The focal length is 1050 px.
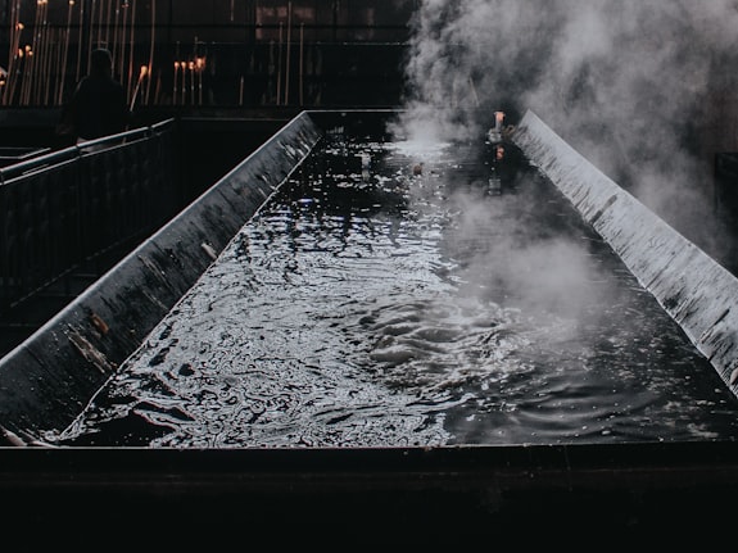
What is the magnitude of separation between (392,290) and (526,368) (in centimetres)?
94

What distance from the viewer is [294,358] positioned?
3002mm

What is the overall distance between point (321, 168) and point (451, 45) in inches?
231

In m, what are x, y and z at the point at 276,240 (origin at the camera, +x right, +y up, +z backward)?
(-0.41, 0.16, -4.80)

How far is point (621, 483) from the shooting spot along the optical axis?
1.64m

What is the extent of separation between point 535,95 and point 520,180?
189 inches

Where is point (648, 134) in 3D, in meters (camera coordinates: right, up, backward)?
(2.87, 1.46, -10.59)

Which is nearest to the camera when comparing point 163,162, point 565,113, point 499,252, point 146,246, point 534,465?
point 534,465

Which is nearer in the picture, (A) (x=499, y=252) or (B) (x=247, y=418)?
(B) (x=247, y=418)

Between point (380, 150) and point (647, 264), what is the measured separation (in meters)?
4.72

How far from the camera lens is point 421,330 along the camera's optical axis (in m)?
3.28

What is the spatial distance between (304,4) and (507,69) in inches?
149

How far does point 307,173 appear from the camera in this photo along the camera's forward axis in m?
7.14

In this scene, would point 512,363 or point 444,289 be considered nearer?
point 512,363

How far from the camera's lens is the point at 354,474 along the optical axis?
1648 millimetres

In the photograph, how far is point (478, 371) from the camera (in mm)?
2907

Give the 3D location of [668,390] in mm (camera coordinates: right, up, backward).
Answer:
(793, -304, -2761)

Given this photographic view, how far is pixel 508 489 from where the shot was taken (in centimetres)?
165

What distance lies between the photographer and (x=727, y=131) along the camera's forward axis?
884cm

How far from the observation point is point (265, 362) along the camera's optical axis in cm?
297

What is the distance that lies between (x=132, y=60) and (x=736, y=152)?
691 centimetres

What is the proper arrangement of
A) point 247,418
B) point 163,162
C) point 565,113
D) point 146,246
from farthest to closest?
point 565,113
point 163,162
point 146,246
point 247,418

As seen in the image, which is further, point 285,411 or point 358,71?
point 358,71
